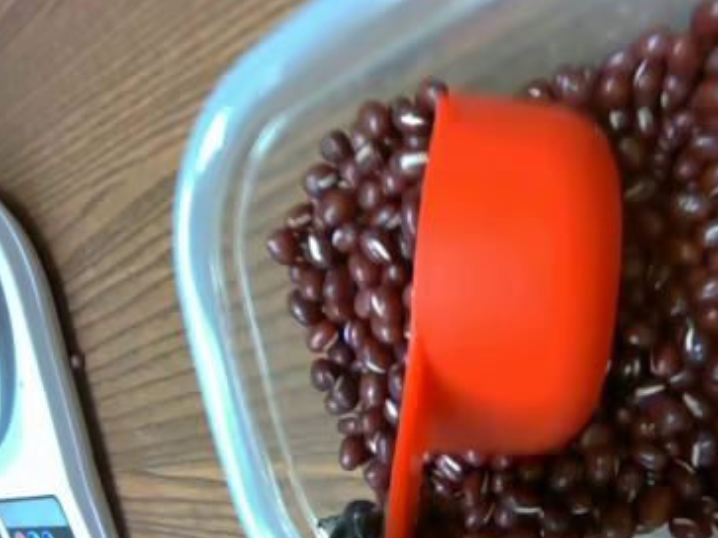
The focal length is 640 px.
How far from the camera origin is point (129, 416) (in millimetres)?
282

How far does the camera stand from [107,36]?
263 mm

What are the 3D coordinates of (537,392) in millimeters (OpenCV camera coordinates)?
(28, 19, 97)

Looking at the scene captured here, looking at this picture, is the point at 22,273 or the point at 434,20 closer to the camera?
the point at 434,20

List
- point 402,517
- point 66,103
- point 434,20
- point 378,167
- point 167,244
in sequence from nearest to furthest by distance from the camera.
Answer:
point 402,517
point 434,20
point 378,167
point 167,244
point 66,103

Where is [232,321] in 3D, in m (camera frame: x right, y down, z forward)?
(-0.025, 0.010, 0.129)

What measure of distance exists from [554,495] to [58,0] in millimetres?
277

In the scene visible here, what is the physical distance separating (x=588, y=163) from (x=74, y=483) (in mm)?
265

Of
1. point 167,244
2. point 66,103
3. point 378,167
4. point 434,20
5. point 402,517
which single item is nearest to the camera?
point 402,517

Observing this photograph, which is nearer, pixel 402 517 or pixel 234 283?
pixel 402 517

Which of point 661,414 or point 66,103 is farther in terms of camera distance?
point 66,103

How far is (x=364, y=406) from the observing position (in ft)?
0.446

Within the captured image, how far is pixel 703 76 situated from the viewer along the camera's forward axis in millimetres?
112

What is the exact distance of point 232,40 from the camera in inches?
8.69

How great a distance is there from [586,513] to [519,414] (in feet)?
0.112

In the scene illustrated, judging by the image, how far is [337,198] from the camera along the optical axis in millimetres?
133

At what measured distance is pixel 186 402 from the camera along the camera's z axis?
0.842 ft

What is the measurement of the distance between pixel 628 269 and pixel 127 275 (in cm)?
21.1

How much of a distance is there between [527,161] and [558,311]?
2.4 cm

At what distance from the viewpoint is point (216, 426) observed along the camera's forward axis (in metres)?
0.127

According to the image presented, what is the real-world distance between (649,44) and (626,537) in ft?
0.297

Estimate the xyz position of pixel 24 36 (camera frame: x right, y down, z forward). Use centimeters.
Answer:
(-14.7, -10.3, 30.1)

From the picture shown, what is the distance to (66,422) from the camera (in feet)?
0.939
